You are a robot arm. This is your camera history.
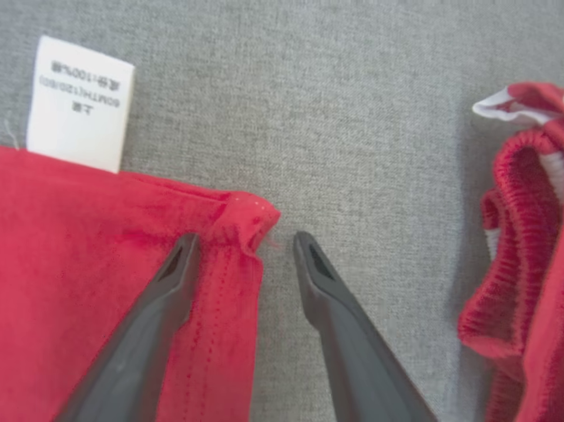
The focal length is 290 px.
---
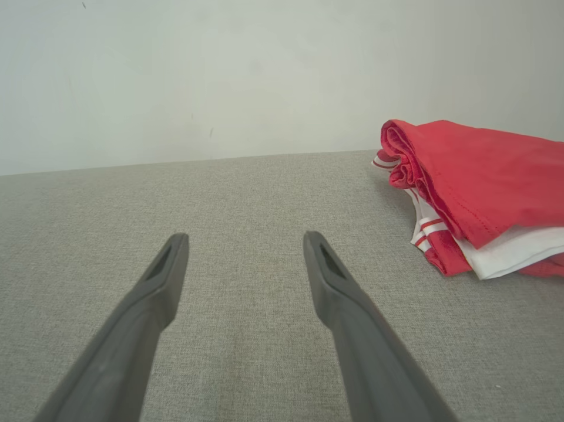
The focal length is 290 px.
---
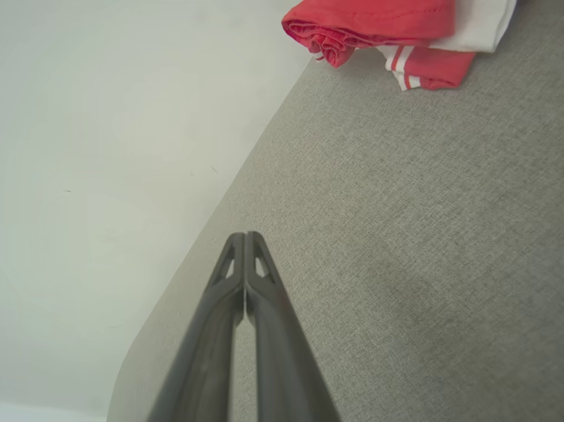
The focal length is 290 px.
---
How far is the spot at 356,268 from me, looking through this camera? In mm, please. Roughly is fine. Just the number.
194

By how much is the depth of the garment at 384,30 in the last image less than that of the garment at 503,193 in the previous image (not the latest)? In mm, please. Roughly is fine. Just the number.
32

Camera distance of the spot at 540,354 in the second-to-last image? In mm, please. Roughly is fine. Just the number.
175

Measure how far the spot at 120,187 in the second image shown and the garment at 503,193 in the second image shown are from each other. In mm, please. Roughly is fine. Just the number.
403

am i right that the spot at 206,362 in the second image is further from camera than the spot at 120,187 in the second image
nope

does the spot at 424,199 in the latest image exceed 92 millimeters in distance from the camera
yep

